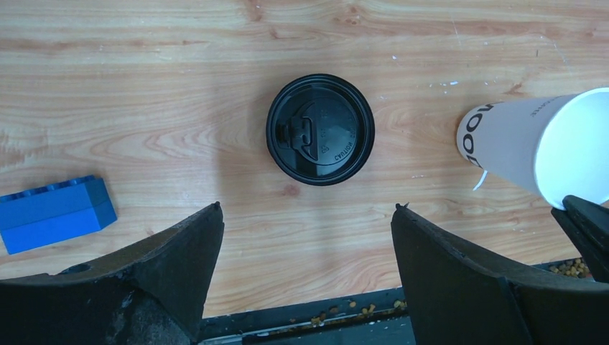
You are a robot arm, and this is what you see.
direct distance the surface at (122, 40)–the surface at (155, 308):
25.1 centimeters
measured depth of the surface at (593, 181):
22.7 centimeters
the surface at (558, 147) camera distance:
22.0 centimeters
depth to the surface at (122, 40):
25.2 centimeters
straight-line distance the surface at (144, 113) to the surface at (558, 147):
32.3 centimeters
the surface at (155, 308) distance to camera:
8.3 centimeters
